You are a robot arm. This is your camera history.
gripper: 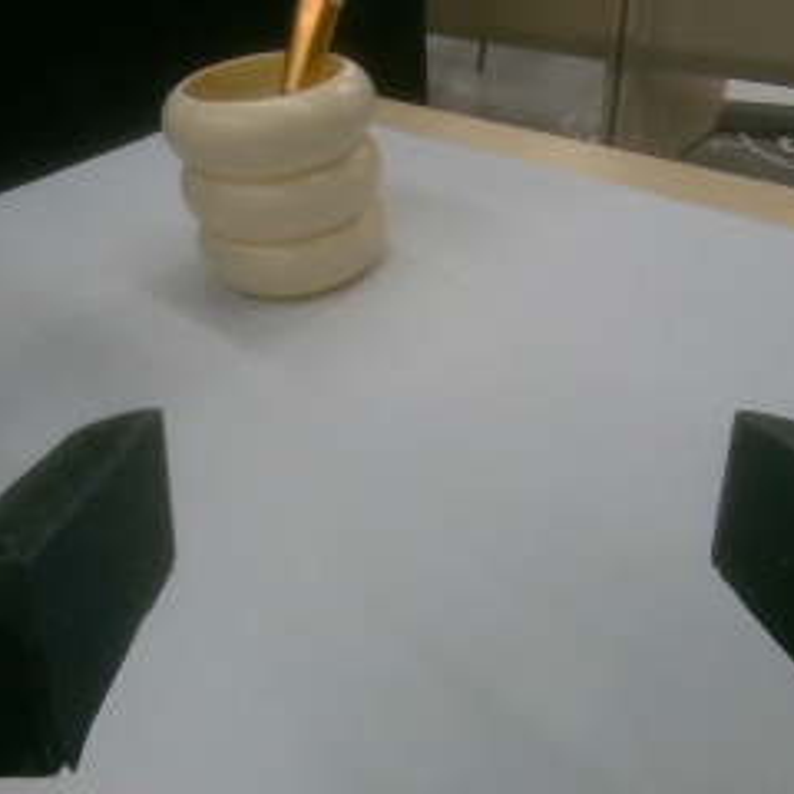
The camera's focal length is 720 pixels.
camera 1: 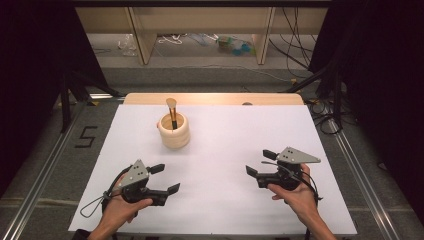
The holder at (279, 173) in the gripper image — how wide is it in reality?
9.5 cm, roughly.
